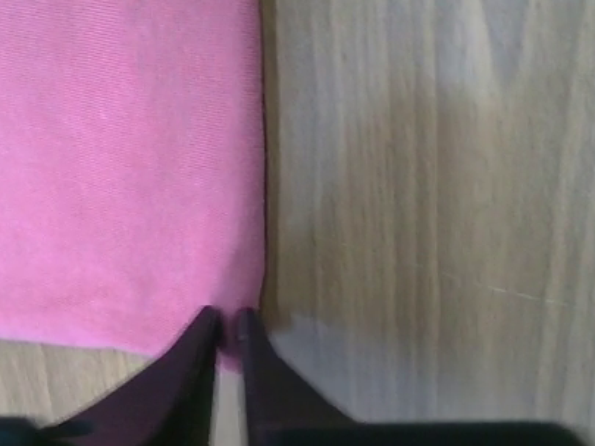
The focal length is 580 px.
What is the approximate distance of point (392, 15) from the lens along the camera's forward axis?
127mm

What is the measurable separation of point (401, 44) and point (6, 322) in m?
0.150

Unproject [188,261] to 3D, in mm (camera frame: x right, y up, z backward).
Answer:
(-29, -10, -153)

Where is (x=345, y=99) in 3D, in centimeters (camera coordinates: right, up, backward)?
(1.1, 2.9, -13.5)

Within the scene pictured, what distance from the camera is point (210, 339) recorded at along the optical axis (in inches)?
4.50

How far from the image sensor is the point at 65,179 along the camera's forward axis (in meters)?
0.158

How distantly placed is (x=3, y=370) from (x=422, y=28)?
7.38 inches

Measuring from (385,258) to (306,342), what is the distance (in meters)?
0.034

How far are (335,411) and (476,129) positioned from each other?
73 millimetres

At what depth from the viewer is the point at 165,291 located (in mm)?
159

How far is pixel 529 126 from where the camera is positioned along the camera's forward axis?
0.407 ft

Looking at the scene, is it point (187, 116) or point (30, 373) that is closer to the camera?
point (187, 116)

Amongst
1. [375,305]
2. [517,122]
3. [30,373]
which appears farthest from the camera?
[30,373]

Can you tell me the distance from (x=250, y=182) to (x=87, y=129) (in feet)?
0.156

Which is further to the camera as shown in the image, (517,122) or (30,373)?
(30,373)

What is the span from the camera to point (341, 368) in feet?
0.513

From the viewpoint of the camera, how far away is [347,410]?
159 mm

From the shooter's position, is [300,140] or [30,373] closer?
[300,140]

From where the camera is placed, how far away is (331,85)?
0.445 ft

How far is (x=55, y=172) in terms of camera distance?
0.521 feet

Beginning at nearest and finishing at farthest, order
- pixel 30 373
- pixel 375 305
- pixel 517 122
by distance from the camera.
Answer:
1. pixel 517 122
2. pixel 375 305
3. pixel 30 373

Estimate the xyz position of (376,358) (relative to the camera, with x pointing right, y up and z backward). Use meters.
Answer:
(0.021, -0.036, -0.152)

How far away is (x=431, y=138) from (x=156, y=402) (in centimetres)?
8.4
